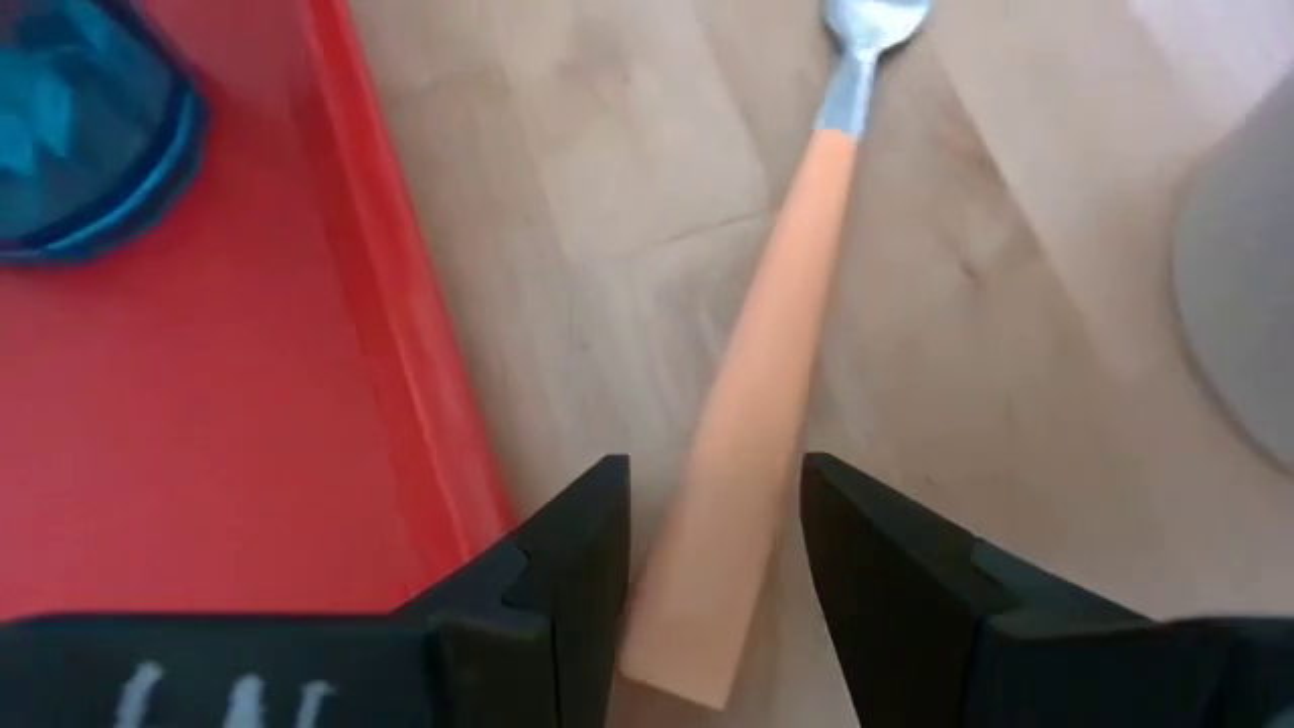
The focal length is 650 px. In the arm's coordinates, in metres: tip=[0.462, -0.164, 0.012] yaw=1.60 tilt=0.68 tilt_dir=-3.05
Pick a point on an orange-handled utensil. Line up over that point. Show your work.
Orange-handled utensil: pixel (759, 385)
Where the gripper would land: (713, 479)
Gap right in the image ≈ 0.008 m
Gap up in the image ≈ 0.017 m
Image right, in the arm's axes = (cos(yaw), sin(yaw)) = (cos(1.60), sin(1.60)) = (-0.029, 1.000)
Image up, in the arm's axes = (-sin(yaw), cos(yaw)) = (-1.000, -0.029)
Move = gap right × image right + gap up × image up = 0.008 × (-0.029, 1.000) + 0.017 × (-1.000, -0.029) = (-0.017, 0.008) m
Goal = tip + move = (0.462, -0.164) + (-0.017, 0.008) = (0.445, -0.156) m
Length of the move = √((-0.017)² + 0.008²) = 0.019 m
Lined up to begin with (within 0.02 m)? 0.019 < 0.02, so yes
